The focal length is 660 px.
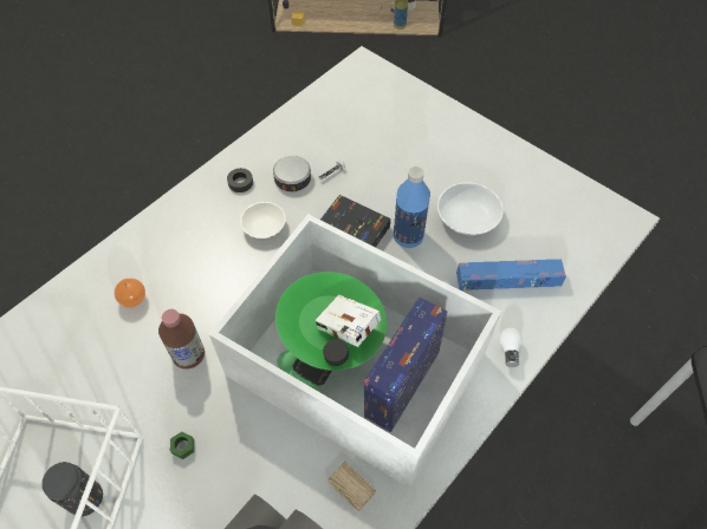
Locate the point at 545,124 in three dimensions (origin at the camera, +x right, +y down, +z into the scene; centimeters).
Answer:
(77.0, -56.1, 266.6)

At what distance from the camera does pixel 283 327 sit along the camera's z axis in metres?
1.167

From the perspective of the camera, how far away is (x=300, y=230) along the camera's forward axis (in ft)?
4.048

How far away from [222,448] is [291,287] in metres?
0.312

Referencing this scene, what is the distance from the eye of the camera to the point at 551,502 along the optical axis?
1.864 metres

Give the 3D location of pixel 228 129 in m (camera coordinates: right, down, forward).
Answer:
(-0.498, -0.540, 2.651)

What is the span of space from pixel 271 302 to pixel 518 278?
1.622 ft

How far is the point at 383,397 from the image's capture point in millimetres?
1082

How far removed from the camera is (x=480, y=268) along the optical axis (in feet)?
4.413

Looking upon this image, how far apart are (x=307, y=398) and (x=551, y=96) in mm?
2109

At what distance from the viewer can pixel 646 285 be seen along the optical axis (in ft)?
7.397

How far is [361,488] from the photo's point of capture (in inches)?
44.15

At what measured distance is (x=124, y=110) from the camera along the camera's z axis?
2.709m

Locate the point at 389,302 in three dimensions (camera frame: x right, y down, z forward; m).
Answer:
(0.071, 0.076, 1.317)

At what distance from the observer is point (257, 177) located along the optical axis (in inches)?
60.08

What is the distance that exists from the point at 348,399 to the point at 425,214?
40.0 centimetres
